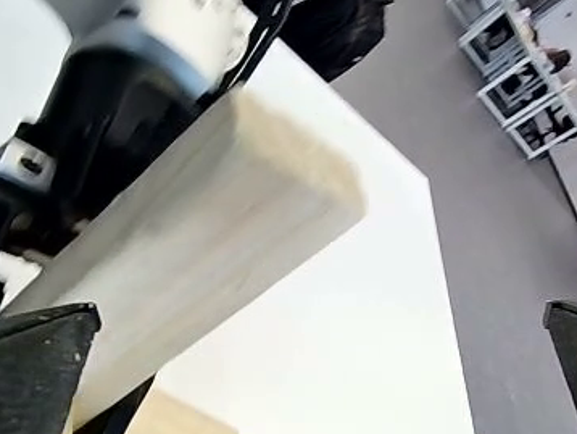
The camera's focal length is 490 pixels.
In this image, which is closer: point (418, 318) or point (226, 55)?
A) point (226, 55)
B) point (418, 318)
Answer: A
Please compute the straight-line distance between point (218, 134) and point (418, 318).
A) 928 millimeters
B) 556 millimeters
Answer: B
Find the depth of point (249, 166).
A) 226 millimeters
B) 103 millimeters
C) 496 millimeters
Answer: B
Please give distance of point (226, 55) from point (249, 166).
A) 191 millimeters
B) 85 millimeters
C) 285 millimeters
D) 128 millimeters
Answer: D
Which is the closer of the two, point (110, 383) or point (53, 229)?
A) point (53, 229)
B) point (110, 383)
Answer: B
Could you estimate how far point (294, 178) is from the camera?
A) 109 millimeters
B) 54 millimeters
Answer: A
